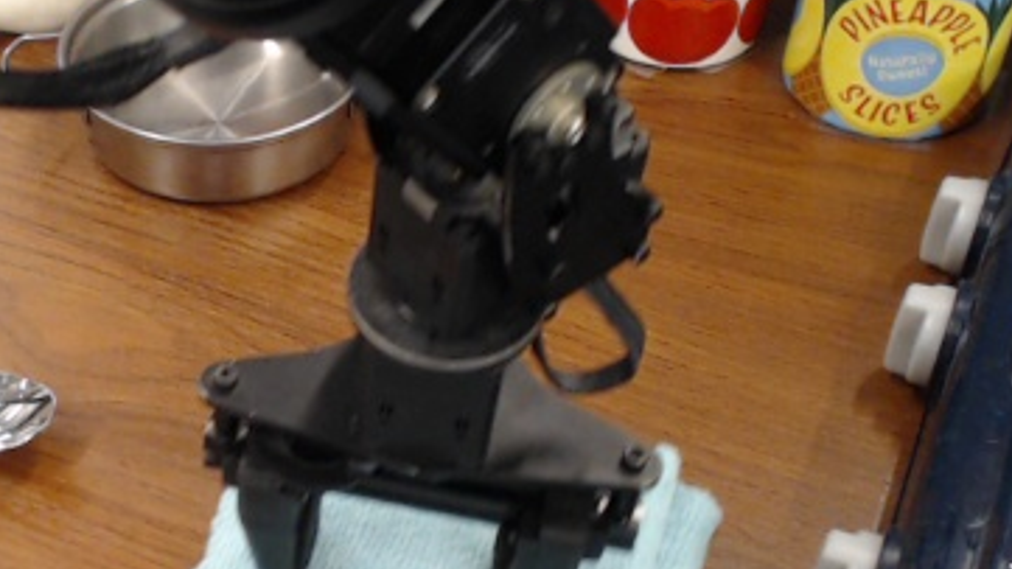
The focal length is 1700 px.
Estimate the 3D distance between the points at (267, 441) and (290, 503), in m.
0.01
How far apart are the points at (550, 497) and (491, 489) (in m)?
0.01
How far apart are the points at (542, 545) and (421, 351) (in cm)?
7.0
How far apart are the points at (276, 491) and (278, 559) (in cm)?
3.0
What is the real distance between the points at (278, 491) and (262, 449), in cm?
1.0
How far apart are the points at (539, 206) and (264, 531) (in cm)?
13.5
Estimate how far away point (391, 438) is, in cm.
36.2
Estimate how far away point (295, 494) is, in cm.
38.2
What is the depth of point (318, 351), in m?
0.38
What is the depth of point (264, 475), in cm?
38.2
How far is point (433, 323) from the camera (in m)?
0.33
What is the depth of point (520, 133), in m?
0.27
